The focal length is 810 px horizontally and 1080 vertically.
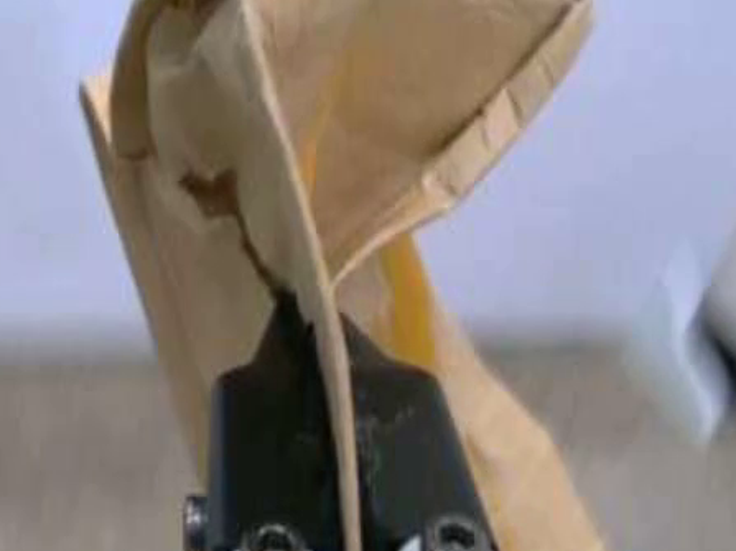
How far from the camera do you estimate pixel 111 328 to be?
64.7cm

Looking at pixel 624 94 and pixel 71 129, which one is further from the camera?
pixel 624 94

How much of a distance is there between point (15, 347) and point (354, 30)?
0.547m

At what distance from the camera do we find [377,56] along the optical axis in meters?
0.145

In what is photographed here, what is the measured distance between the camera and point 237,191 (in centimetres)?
13.9

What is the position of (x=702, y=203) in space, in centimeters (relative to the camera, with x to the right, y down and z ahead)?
(38.1, -6.1, 101.3)

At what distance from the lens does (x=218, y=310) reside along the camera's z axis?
0.152 meters

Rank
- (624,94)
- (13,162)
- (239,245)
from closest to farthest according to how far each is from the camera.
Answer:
(239,245), (13,162), (624,94)

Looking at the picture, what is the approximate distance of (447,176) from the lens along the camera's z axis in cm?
15.5

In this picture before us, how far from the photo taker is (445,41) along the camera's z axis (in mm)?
149

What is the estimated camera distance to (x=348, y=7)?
134 millimetres

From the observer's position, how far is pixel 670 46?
877mm

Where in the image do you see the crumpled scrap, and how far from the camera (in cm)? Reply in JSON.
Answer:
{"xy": [338, 89], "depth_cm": 14.4}

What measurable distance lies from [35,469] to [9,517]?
0.130ft

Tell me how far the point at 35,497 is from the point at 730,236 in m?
0.831

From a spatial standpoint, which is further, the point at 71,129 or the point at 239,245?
the point at 71,129

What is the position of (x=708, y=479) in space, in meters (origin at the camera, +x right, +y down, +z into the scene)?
(0.359, 0.166, 0.917)

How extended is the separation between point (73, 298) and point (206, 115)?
0.531 metres
